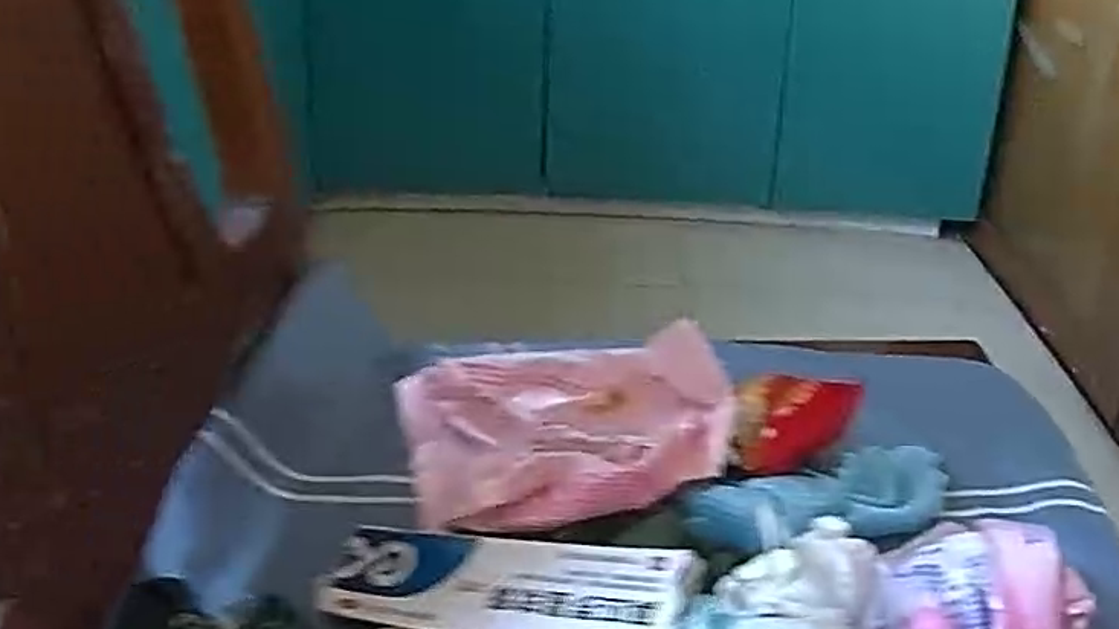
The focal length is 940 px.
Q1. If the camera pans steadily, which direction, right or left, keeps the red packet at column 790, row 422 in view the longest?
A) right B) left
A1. A

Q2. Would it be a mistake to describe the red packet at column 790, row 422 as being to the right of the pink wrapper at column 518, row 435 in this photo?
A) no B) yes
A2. A

